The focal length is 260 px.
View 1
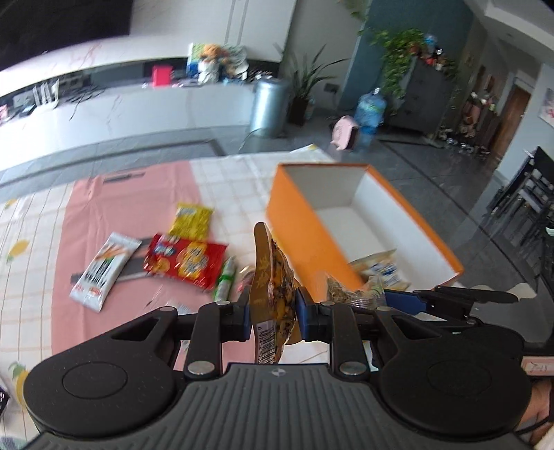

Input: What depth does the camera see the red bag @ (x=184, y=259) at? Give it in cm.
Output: Looks like 36.5 cm.
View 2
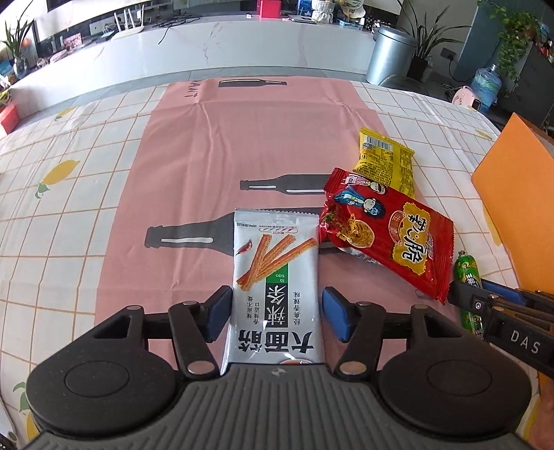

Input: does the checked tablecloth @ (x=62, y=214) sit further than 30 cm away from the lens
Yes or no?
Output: No
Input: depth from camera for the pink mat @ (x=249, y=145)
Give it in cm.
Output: Approximately 26.0 cm.
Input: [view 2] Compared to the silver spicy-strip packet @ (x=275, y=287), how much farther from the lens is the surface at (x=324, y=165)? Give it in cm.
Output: I'd say 9.7 cm.
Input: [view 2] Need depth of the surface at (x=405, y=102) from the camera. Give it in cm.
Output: The camera is 37.3 cm from the surface at (x=405, y=102).
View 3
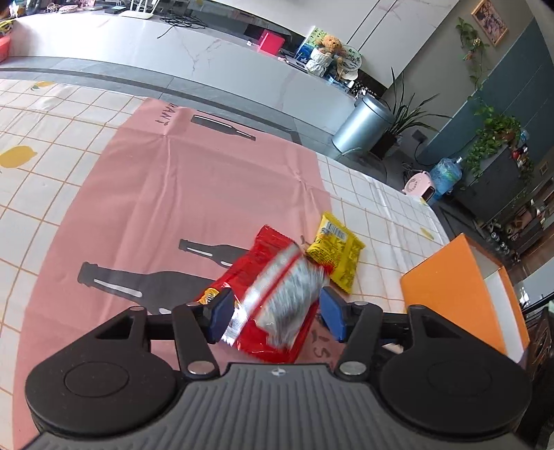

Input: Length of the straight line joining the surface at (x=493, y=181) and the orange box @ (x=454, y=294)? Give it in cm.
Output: I get 304.4 cm.
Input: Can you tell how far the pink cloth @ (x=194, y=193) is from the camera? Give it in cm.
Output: I'd estimate 26.2 cm.
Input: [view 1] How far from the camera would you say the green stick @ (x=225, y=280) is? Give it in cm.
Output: Estimated at 36.0 cm.
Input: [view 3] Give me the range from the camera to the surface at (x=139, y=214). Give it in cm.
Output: The surface at (x=139, y=214) sits about 21.6 cm away.
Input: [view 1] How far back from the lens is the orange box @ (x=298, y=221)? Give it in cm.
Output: Looks like 39.2 cm.
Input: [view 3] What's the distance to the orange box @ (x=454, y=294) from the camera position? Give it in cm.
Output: Depth: 25.6 cm.
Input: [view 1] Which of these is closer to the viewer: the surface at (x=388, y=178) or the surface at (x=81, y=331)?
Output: Looks like the surface at (x=81, y=331).
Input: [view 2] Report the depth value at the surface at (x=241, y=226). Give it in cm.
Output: The depth is 17.4 cm.
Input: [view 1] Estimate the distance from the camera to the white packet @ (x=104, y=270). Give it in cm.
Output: About 33.2 cm.
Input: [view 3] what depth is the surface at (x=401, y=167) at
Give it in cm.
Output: Depth: 216.6 cm.
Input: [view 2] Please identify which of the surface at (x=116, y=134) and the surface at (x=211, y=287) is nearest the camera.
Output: The nearer one is the surface at (x=211, y=287).
